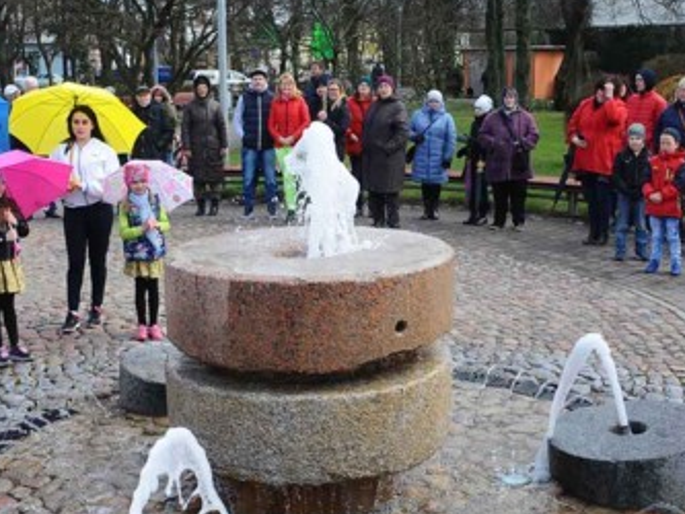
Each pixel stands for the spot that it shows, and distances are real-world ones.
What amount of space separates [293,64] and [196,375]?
33163 millimetres

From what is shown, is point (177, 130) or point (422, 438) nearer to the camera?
point (422, 438)

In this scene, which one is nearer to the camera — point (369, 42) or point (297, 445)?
point (297, 445)

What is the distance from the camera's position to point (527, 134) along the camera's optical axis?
42.9 feet

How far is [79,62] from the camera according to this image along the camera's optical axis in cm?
3364

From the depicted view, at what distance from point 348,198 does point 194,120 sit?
33.0 feet

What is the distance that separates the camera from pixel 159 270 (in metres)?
8.01

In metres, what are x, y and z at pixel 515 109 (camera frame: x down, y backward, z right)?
(-2.01, -13.24, 2.37)

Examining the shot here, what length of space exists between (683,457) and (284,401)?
2089 mm

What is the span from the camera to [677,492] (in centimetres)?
481

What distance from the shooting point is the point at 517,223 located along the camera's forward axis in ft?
45.1

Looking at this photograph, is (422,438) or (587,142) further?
(587,142)

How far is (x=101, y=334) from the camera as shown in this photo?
838 centimetres

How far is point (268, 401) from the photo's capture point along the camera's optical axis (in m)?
4.22

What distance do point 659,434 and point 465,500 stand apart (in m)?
1.10

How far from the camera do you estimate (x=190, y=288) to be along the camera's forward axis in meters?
4.39

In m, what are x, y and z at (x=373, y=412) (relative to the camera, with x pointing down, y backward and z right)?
(0.70, -4.30, 0.14)

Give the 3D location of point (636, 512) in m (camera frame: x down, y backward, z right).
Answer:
(1.30, -4.84, 1.49)

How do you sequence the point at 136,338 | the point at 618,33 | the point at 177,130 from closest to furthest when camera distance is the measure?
the point at 136,338 → the point at 177,130 → the point at 618,33

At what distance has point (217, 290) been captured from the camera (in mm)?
4251

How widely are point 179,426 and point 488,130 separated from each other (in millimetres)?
9459

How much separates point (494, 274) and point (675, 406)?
5.23 meters

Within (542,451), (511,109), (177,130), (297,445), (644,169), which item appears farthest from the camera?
(177,130)
